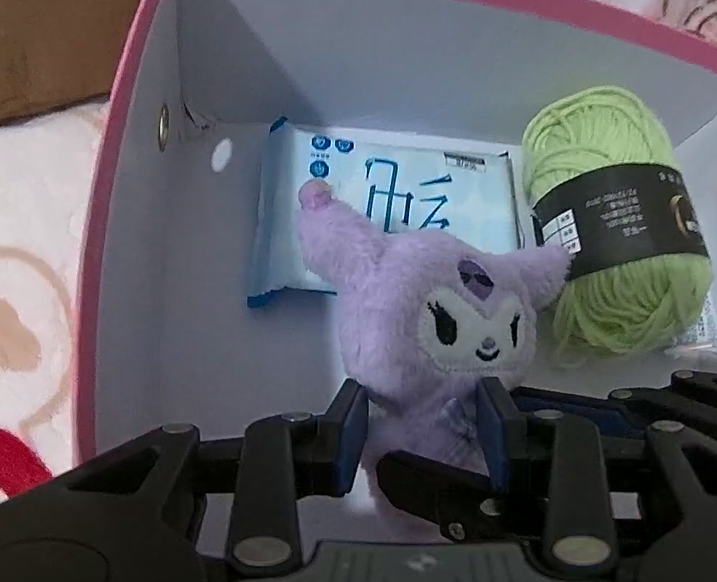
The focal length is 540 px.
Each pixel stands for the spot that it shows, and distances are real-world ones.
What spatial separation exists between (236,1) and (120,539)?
0.634 feet

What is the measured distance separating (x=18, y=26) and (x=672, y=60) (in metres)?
0.32

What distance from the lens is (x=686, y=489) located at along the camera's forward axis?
0.237ft

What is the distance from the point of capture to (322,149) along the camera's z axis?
242 millimetres

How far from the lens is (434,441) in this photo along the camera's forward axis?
0.540 feet

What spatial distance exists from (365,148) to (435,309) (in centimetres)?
11.0

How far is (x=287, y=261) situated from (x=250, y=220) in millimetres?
40

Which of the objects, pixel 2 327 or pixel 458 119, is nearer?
pixel 2 327

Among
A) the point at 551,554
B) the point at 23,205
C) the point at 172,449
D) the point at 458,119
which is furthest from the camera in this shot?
the point at 458,119

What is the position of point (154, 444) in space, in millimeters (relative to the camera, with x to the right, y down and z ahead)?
(-40, 30, 97)

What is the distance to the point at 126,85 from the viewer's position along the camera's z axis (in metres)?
0.14

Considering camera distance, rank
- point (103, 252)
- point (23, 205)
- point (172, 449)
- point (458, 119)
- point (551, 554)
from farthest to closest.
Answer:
point (458, 119)
point (23, 205)
point (103, 252)
point (172, 449)
point (551, 554)

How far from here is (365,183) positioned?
24.6 centimetres

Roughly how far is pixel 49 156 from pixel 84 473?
0.21m

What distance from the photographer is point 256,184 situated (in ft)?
0.86

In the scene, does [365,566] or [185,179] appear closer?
[365,566]

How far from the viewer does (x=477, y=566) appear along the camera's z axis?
0.06 m

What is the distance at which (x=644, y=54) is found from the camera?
22.0 cm

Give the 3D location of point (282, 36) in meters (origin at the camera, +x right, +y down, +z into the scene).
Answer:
(-0.034, -0.107, 0.211)

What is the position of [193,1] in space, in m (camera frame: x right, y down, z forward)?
(-0.068, -0.112, 0.186)

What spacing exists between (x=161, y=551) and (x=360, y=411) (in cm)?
8.4

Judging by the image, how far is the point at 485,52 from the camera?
0.738ft
